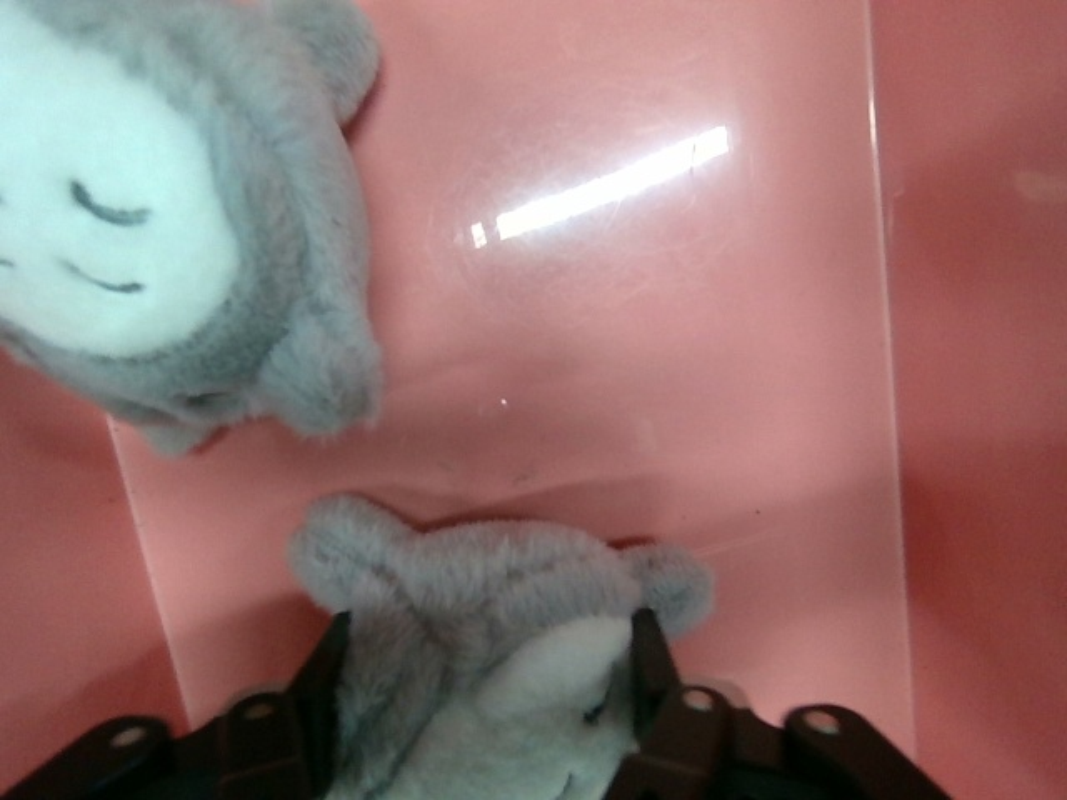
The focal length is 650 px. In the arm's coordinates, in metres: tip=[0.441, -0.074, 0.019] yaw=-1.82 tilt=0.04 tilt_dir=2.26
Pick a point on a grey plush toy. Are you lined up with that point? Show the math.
Grey plush toy: at (500, 642)
Spot straight below the gripper: (494, 637)
Gap right in the picture ≈ 0.003 m
Gap up in the picture ≈ 0.011 m
Picture right, in the arm's axes = (cos(yaw), sin(yaw)) = (cos(-1.82), sin(-1.82)) = (-0.247, -0.969)
Picture up, in the arm's axes = (-sin(yaw), cos(yaw)) = (0.969, -0.247)
Move = gap right · picture right + gap up · picture up = 0.003 · (-0.247, -0.969) + 0.011 · (0.969, -0.247) = (0.010, -0.006) m
Goal = tip + move = (0.441, -0.074) + (0.010, -0.006) = (0.451, -0.080) m
Distance to move = √(0.010² + (-0.006)²) = 0.012 m
Lined up (within 0.02 m)? 0.012 < 0.02, so yes
